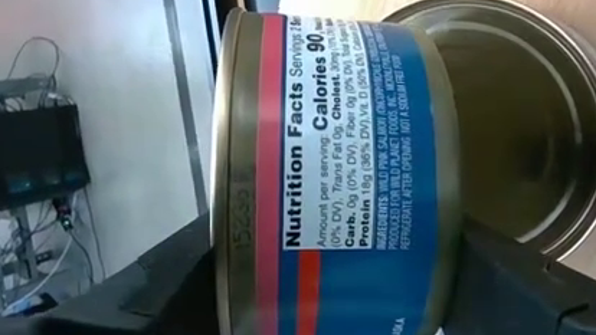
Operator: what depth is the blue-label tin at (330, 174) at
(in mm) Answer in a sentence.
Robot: The depth is 81 mm.
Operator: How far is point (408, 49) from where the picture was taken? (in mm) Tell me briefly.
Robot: About 91 mm.
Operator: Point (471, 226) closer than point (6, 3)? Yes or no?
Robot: Yes.
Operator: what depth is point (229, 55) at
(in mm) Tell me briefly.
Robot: About 85 mm.
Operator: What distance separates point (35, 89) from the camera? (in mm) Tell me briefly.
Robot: Looks like 2744 mm.
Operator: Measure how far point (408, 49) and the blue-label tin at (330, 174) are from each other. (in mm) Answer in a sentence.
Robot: My estimate is 31 mm.
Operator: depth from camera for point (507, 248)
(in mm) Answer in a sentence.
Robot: It's about 81 mm away.
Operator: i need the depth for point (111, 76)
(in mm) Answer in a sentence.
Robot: It's about 2266 mm away.
